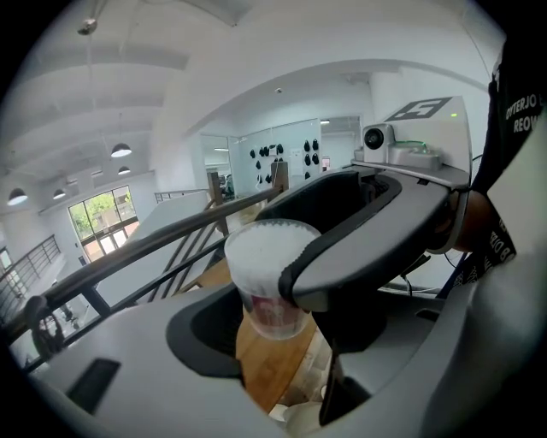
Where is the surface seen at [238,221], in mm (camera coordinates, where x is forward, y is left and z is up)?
(3533, 1016, -93)

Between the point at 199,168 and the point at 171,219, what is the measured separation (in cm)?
170.1

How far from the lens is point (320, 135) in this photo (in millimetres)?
2549

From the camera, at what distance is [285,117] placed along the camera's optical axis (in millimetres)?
2711

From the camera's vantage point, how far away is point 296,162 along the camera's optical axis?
10.069ft

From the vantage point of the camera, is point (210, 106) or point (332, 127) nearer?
point (210, 106)

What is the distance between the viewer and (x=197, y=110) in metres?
1.565

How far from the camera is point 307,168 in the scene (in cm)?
299.2

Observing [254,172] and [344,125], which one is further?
[344,125]

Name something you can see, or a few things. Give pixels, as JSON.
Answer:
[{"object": "frosted lid", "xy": [261, 247]}]

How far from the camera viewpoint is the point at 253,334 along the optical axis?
34.4cm

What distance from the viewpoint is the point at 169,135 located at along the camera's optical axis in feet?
7.788

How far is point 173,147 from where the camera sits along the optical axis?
2.773m

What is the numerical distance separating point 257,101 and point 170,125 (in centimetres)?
230.5

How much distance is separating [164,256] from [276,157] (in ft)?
10.540

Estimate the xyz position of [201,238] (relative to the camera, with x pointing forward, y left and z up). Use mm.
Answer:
(2067, 1274, -342)

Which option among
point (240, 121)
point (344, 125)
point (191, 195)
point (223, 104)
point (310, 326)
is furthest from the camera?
point (344, 125)

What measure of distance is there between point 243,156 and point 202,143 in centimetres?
135.2
